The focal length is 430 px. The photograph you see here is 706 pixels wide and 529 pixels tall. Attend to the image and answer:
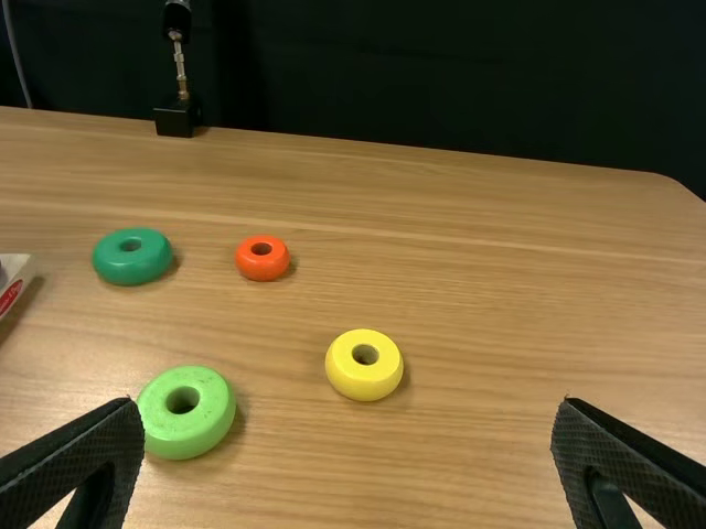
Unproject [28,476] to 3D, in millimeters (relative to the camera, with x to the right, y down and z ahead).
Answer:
(-47, 31, 63)

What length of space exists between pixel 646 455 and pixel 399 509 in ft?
0.581

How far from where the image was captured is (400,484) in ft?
0.739

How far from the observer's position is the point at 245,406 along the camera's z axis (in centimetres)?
25.4

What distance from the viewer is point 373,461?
0.769 feet

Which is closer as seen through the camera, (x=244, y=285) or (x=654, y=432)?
(x=654, y=432)

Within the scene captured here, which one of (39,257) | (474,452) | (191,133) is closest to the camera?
(474,452)

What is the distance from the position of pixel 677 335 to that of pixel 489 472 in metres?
0.221

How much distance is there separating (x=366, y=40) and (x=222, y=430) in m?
0.577

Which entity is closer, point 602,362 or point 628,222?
point 602,362

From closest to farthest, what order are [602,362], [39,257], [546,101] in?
[602,362] → [39,257] → [546,101]

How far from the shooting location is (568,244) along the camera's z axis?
433mm

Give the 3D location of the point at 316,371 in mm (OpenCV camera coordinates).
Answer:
(-19, 69, 279)

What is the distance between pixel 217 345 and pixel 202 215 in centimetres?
17.0

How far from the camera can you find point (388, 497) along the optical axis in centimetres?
21.9

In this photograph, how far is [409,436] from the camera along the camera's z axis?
0.248m

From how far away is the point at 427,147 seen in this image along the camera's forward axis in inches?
27.38

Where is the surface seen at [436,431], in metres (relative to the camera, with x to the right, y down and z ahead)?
(0.053, 0.098, 0.252)

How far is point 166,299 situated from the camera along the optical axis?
1.046 ft

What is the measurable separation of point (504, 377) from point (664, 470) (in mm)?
239

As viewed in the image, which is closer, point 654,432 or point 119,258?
point 654,432

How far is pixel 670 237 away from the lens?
0.463 meters

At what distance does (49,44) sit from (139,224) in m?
0.465
